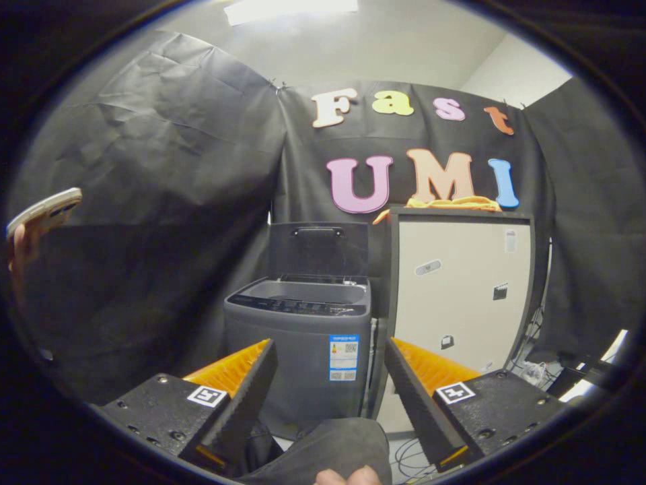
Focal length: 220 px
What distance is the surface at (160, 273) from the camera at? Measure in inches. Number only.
18.3
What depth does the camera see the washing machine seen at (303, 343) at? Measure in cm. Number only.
42.9
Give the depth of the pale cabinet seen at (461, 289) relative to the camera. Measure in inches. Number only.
15.1
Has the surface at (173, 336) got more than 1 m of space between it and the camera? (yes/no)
no
